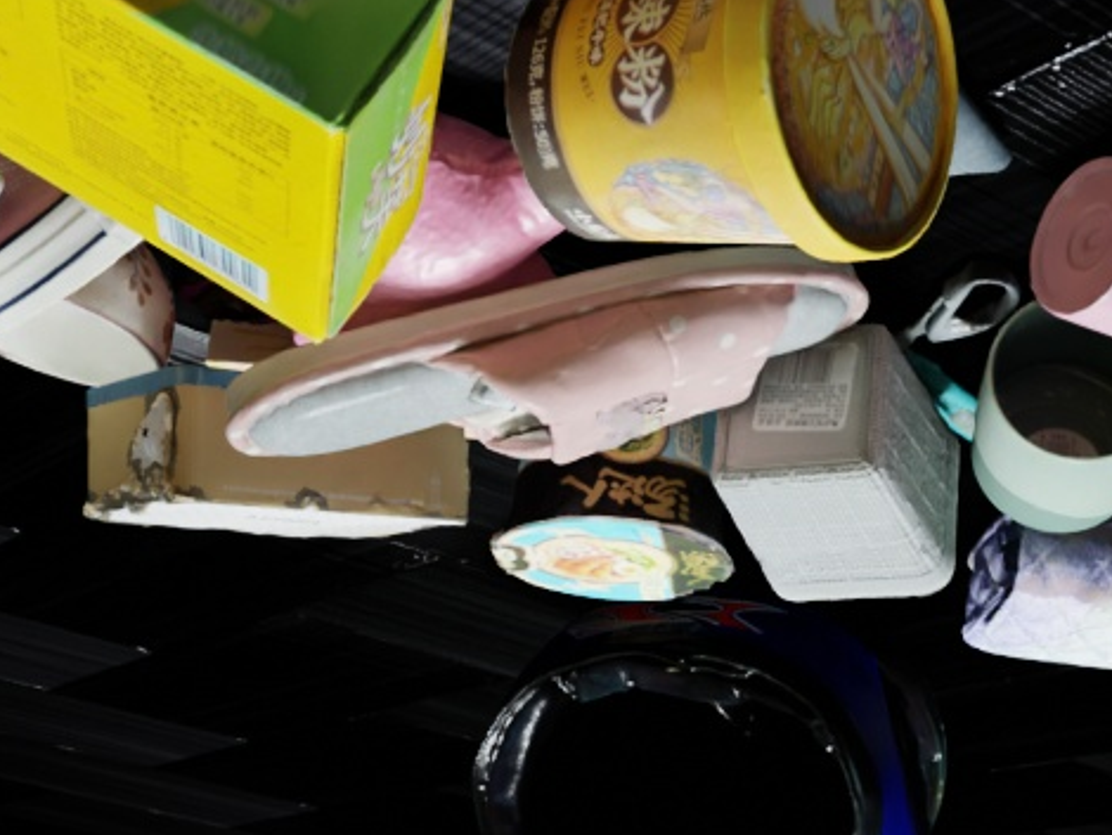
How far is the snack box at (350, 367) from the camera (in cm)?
109.0
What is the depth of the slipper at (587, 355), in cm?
89.3
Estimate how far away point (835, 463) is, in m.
0.948
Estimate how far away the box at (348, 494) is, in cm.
98.6
